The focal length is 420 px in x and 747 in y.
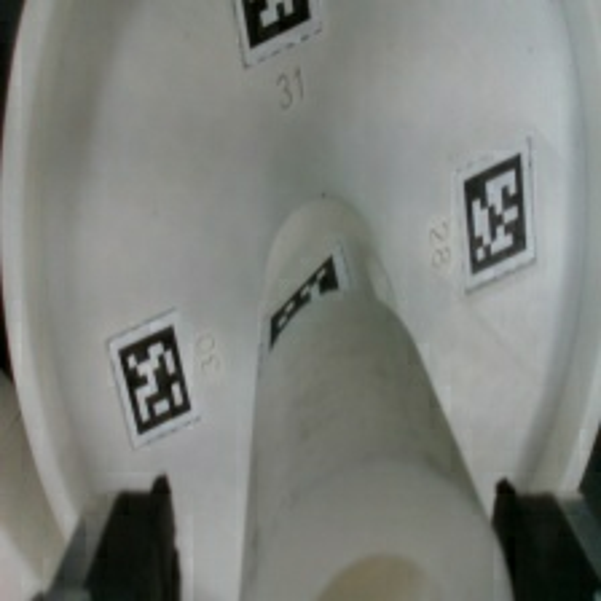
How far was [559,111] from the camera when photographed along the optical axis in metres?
0.141

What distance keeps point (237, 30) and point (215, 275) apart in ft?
0.152

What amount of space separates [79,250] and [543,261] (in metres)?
0.161

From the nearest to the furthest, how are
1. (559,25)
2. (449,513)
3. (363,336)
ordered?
(449,513), (363,336), (559,25)

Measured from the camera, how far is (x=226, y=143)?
140 mm

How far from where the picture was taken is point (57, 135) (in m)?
0.134

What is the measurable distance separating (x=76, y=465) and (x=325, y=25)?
0.405ft

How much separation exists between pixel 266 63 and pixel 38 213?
0.078 metres

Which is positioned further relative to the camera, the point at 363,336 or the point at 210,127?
the point at 210,127

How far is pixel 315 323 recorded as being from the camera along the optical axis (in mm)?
92

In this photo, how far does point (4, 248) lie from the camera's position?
130mm

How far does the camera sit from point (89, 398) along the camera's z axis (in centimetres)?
15.4

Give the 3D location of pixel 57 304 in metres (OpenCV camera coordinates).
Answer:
(-0.085, 0.002, 0.146)

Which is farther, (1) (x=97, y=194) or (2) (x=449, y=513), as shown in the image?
(1) (x=97, y=194)

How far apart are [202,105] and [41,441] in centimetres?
8.2

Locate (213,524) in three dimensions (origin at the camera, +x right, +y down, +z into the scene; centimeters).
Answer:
(-3.6, 5.1, 16.7)

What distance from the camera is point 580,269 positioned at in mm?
151

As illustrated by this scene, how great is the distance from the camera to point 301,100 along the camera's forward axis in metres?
0.138

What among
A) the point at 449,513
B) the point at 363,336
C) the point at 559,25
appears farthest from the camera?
the point at 559,25

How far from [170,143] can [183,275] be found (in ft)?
0.084

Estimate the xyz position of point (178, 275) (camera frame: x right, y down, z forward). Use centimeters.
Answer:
(-4.4, -0.4, 14.7)

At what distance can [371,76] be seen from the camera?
13.8 cm
